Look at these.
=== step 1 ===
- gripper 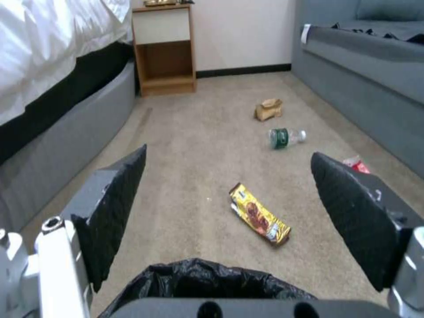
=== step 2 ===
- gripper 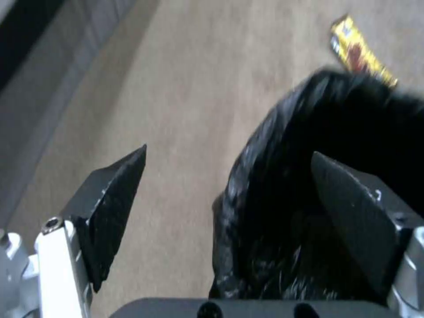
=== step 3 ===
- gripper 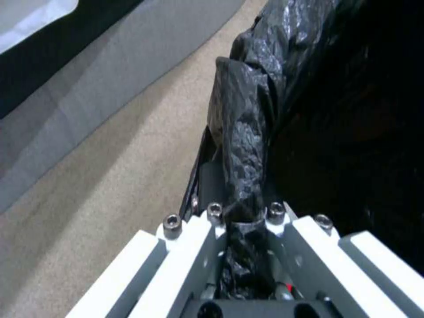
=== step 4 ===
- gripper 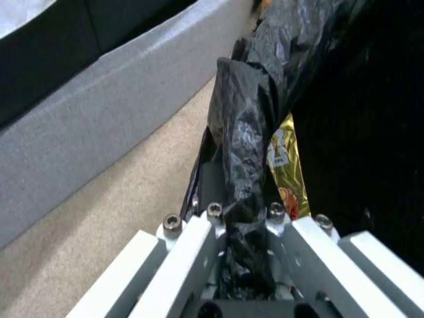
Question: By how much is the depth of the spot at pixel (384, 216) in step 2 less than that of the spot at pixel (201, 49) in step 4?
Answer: 20.6 inches.

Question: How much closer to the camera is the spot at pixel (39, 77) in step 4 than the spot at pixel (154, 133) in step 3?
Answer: 8.8 inches.

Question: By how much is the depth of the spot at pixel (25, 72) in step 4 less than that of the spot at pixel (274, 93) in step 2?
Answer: 9.7 inches.

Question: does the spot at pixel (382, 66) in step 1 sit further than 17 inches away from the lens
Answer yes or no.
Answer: Yes.

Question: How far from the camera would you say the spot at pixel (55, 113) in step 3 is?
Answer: 17.4 inches.

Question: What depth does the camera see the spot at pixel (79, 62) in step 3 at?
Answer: 17.1 inches.

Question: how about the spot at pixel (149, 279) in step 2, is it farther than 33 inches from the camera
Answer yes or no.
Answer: No.

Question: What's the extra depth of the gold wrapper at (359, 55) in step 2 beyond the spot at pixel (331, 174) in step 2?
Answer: 18.8 inches.

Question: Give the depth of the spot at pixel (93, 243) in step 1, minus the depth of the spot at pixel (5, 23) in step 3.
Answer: -6.6 inches.

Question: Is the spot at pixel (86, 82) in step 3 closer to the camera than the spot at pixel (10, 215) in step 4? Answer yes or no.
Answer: No.

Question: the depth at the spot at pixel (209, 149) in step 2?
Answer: 20.0 inches.

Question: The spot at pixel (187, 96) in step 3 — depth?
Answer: 24.6 inches.

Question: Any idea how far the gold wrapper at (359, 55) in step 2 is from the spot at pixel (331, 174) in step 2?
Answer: 24.6 inches.

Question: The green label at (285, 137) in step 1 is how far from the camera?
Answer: 35.3 inches.

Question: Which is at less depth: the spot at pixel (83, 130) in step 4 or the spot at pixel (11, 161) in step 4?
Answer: The spot at pixel (11, 161) in step 4.

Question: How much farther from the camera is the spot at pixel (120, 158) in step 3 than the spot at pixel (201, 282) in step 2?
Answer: 4.5 inches.

